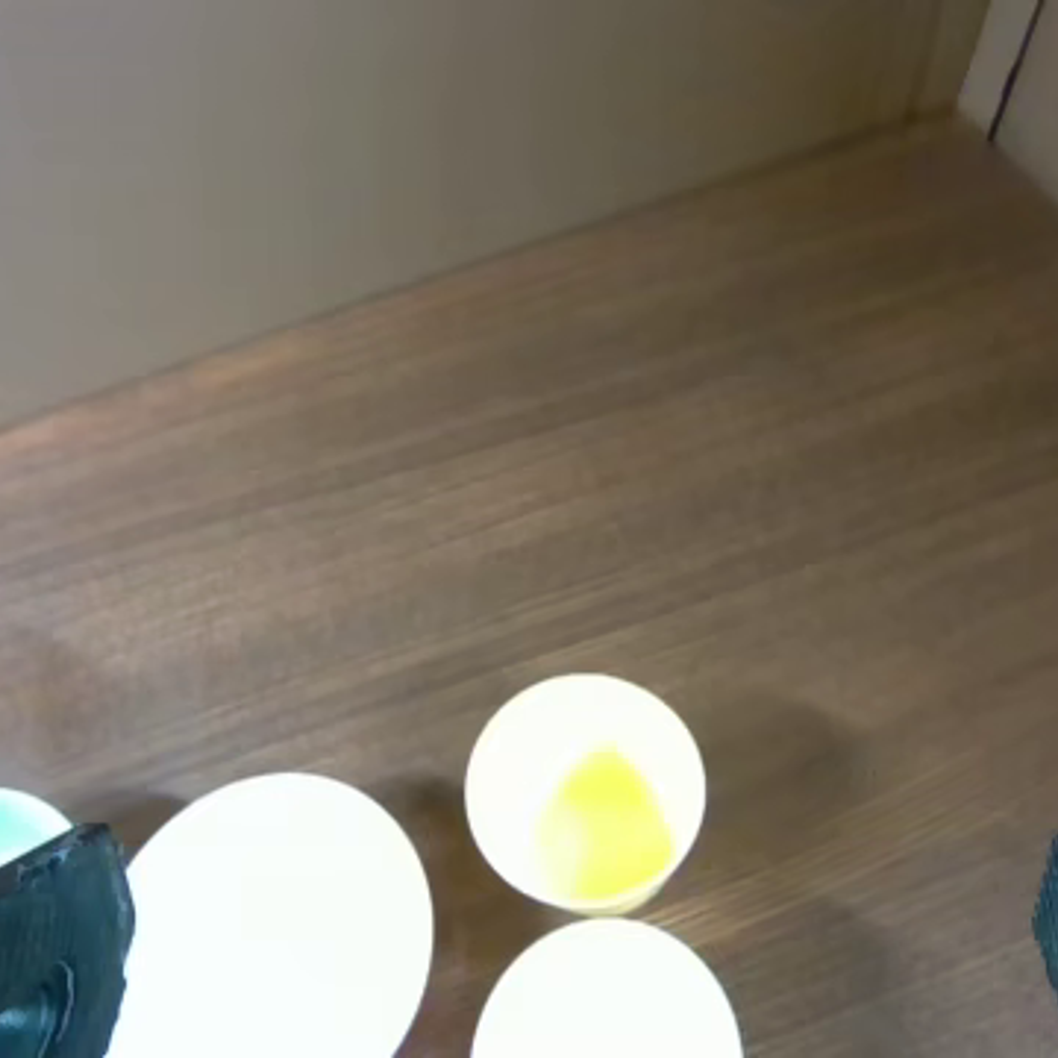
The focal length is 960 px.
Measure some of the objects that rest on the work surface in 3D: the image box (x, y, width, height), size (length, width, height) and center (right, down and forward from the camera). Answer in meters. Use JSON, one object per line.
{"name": "white cup", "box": [464, 673, 241, 241], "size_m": [0.078, 0.064, 0.080], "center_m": [0.024, 0.101, 0.349]}

